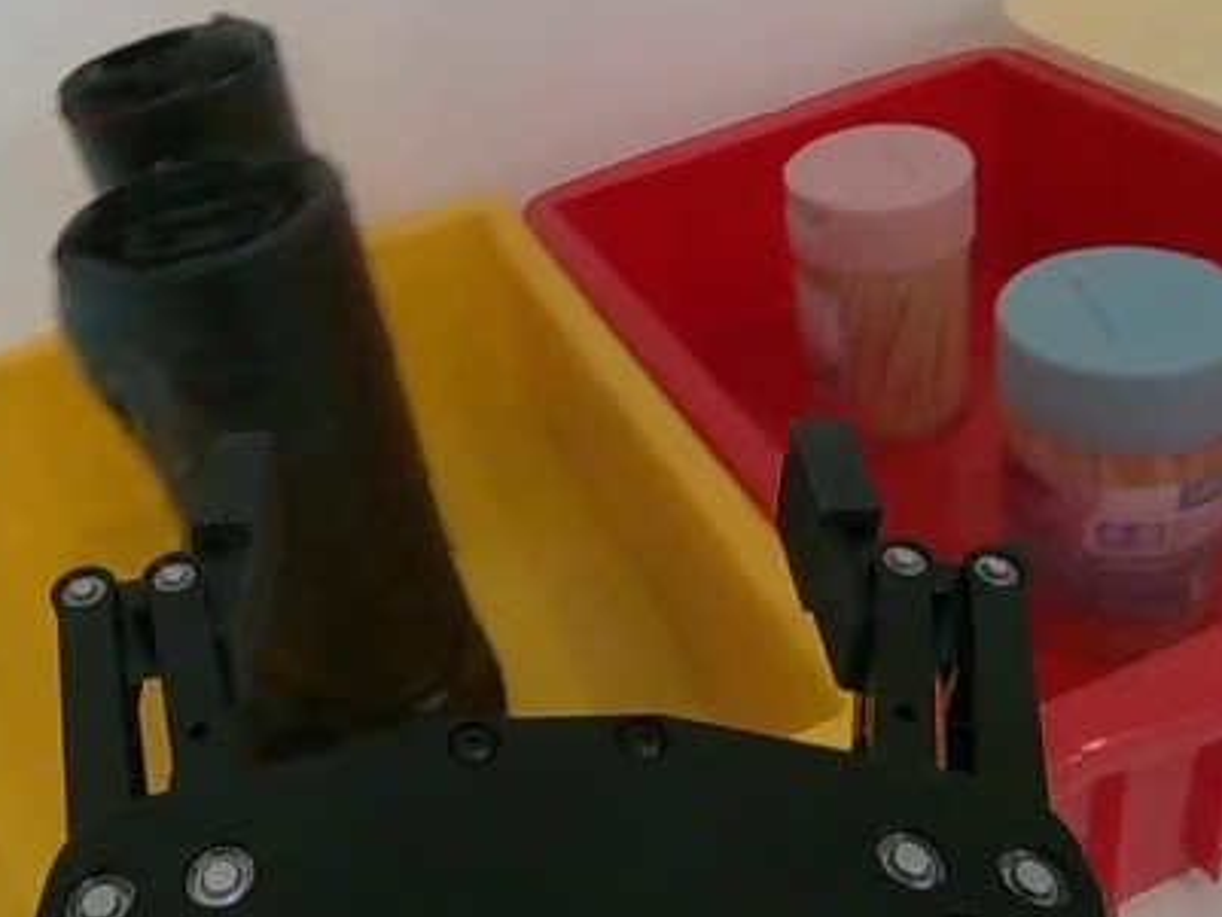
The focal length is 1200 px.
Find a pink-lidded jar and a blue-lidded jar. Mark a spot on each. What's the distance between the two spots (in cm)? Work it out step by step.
Pink-lidded jar: at (879, 193), depth ≈ 31.7 cm
Blue-lidded jar: at (1122, 339), depth ≈ 23.5 cm
Offset across the image ≈ 4.3 cm
Depth offset = 31.7 - 23.5 = 8.2 cm
Distance = √(offset across the image² + depth offset²) = √(4.3² + 8.2²) = 9.3 cm
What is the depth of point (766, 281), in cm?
41.6
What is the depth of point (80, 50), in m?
0.36
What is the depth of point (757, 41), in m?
0.44
